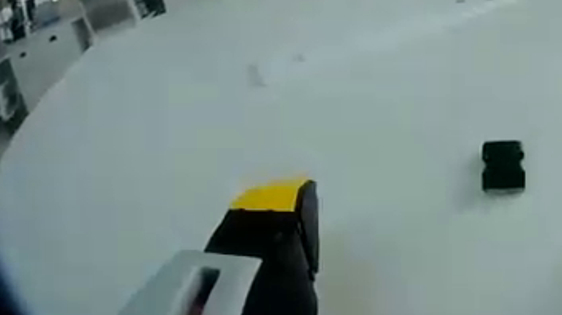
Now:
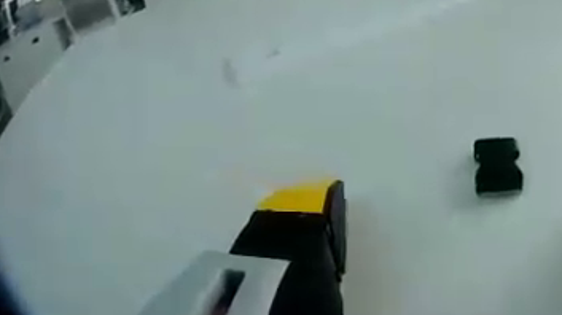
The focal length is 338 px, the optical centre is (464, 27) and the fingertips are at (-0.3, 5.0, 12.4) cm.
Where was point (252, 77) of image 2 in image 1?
[270, 82]
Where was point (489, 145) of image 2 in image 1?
[496, 147]
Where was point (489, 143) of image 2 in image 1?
[496, 145]
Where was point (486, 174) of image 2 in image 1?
[492, 174]
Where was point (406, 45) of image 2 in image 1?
[425, 53]
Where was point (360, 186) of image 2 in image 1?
[369, 188]
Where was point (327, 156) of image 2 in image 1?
[339, 160]
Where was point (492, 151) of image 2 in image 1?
[499, 153]
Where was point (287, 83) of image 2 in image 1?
[308, 88]
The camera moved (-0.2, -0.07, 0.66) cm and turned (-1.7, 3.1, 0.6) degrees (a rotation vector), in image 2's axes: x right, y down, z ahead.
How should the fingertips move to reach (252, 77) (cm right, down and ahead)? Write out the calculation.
In image 1: (270, 82)
Lens distortion: too large to triangulate
Depth by eye ≈ 23.3 cm
Right of the camera ≈ -17.2 cm
Down from the camera ≈ 4.0 cm
Offset = (right, down, depth) - fingertips = (-17.2, 4.0, 23.3) - (-0.3, 5.0, 12.4) = (-16.9, -1.0, 10.9) cm
Would closing now pinch that exact spot? no
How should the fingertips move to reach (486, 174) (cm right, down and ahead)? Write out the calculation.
In image 1: (492, 174)
Lens distortion: too large to triangulate
Depth by eye ≈ 13.5 cm
Right of the camera ≈ 0.9 cm
Down from the camera ≈ 6.3 cm
Offset = (right, down, depth) - fingertips = (0.9, 6.3, 13.5) - (-0.3, 5.0, 12.4) = (1.2, 1.3, 1.1) cm
Would closing now pinch that exact spot? maybe
